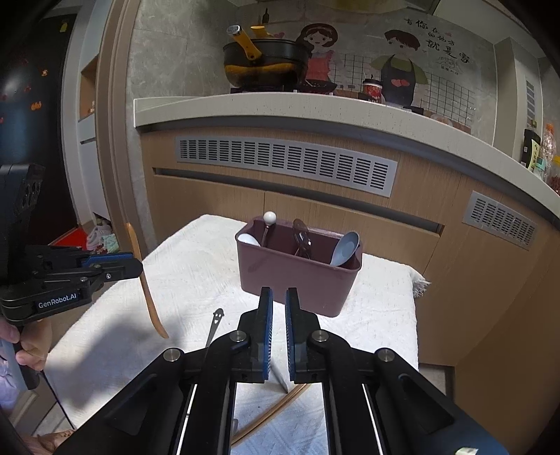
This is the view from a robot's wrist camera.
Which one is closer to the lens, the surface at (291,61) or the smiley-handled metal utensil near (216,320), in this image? smiley-handled metal utensil near (216,320)
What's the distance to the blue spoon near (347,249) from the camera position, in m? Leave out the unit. 0.330
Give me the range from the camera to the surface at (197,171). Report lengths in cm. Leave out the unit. 57.5
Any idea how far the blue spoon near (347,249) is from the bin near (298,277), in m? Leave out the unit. 0.092
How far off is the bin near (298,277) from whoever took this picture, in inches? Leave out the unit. 12.1
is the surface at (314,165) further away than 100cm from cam No.
